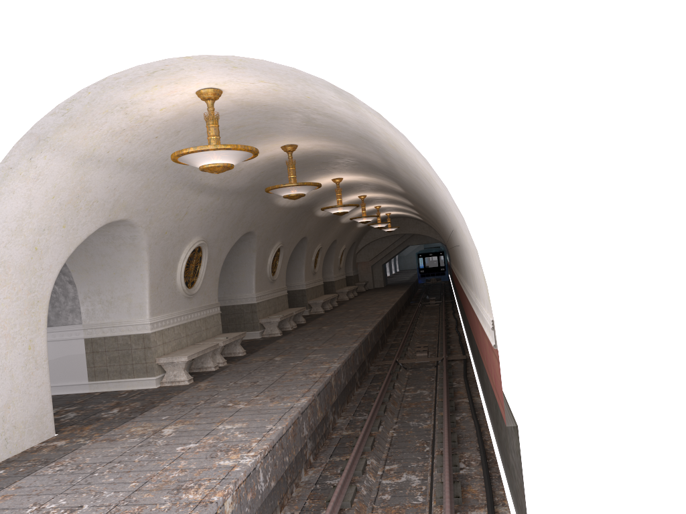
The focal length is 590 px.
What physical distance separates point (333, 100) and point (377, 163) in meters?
4.87

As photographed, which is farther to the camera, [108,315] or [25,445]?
[108,315]

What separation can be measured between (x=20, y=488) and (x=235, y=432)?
2249 mm

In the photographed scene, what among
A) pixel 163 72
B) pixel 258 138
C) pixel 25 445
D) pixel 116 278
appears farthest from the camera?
pixel 116 278

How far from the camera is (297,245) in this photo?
71.2 ft

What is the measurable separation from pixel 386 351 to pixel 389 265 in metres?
39.5

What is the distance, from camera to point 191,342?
12.1 metres

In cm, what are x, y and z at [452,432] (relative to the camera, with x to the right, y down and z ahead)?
(171, 274, 925)

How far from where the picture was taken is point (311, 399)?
8.52 meters

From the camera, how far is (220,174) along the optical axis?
10.6 metres

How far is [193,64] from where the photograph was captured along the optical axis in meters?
5.95

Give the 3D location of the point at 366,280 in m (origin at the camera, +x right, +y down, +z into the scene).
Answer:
(1.45, 1.41, 36.22)

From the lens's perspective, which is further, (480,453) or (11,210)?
(480,453)

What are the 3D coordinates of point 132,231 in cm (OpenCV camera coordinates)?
(-343, -42, 968)

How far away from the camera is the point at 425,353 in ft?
54.7

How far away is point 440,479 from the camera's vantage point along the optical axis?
7.61 metres

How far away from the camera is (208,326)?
12990 millimetres

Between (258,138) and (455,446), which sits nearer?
(455,446)

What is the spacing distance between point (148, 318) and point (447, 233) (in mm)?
7914

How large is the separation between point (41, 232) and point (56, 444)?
8.59ft

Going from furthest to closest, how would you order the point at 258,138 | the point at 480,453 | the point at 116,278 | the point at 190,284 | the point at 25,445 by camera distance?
1. the point at 190,284
2. the point at 116,278
3. the point at 258,138
4. the point at 480,453
5. the point at 25,445

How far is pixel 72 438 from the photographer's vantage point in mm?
7518

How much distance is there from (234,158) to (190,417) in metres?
3.59
